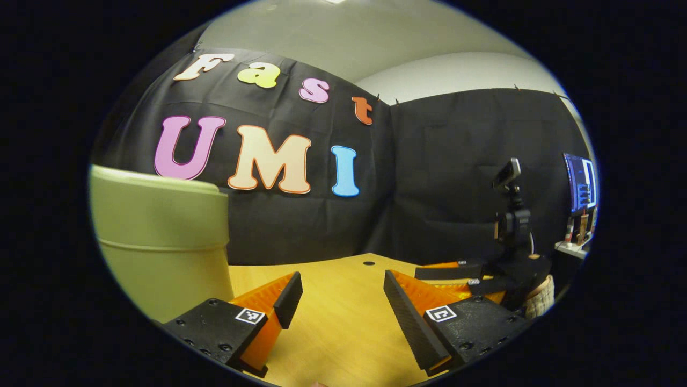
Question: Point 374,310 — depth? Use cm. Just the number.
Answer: 34.6

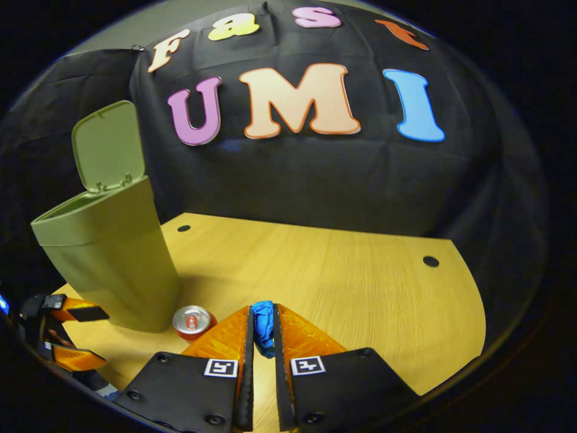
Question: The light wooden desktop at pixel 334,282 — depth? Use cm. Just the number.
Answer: 41.7

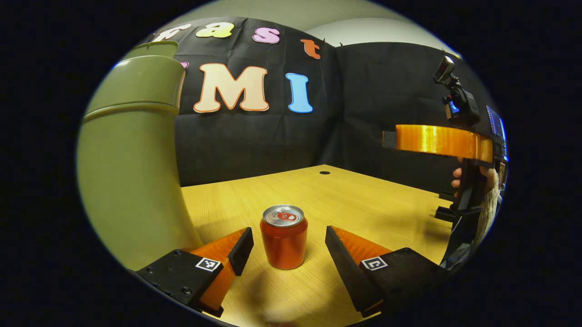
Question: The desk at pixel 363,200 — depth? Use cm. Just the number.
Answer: 41.3

